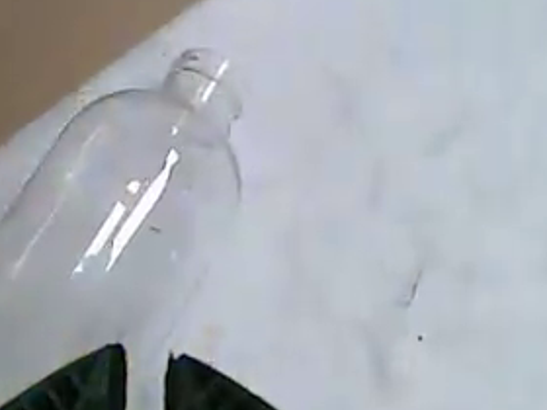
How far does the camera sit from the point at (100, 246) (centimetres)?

About 20.8 cm.

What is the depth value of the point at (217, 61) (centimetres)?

23.5 cm from the camera.

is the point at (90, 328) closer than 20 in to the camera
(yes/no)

Yes.

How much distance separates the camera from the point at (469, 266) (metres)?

0.207 m or so.

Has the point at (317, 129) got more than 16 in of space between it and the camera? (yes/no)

No.

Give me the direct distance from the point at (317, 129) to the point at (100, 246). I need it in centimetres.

6.2 cm or so.

